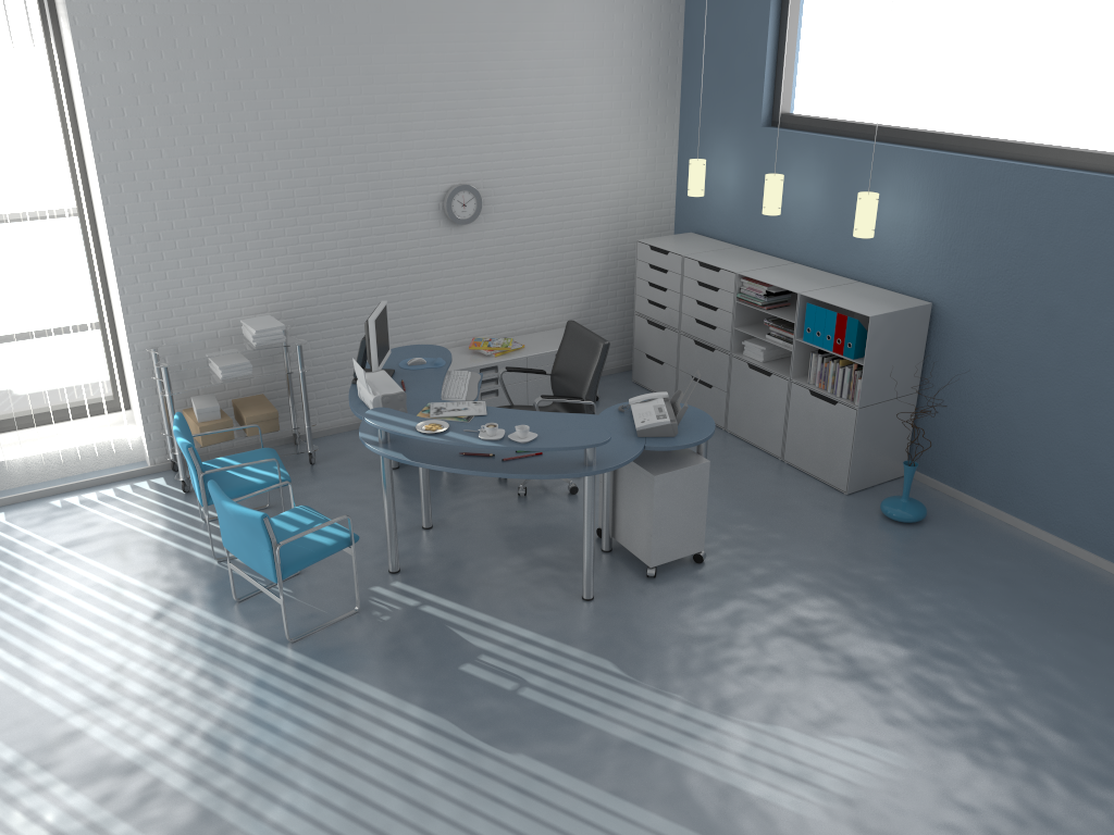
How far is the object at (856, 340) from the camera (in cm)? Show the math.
Edge pixels: (857, 319), (853, 359)
True span ≈ 23.8 cm
Span in pixels = √((857 − 853)² + (359 − 319)²) = 40 px
Focal length ≈ 960 px
Depth = focal length × true span ÷ span in pixels = 960 × 23.8 ÷ 40 = 571.2 cm
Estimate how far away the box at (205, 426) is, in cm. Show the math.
Edge pixels: (186, 421), (233, 421)
True span ≈ 29.9 cm
Span in pixels = 233 − 186 = 47 px
Depth = focal length × true span ÷ span in pixels = 960 × 29.9 ÷ 47 = 610.7 cm
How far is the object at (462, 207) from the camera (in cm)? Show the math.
Edge pixels: (463, 184), (463, 225)
True span ≈ 28.4 cm
Span in pixels = 225 − 184 = 41 px
Depth = focal length × true span ÷ span in pixels = 960 × 28.4 ÷ 41 = 665.0 cm
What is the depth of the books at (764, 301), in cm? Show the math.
Edge pixels: (737, 300), (789, 301)
True span ≈ 34.6 cm
Span in pixels = √((789 − 737)² + (301 − 300)²) = 52 px
Depth = focal length × true span ÷ span in pixels = 960 × 34.6 ÷ 52 = 638.8 cm
